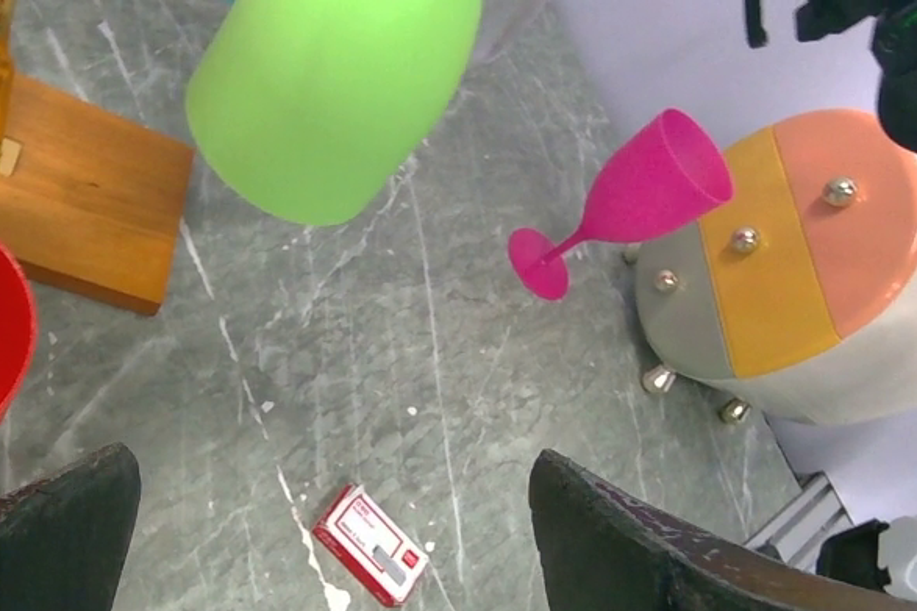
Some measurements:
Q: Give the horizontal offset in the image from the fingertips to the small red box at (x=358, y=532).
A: Right: 0.005 metres.
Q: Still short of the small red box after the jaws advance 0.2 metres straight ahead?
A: No.
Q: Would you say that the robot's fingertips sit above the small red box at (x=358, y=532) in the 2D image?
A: Yes.
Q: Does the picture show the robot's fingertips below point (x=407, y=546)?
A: No.
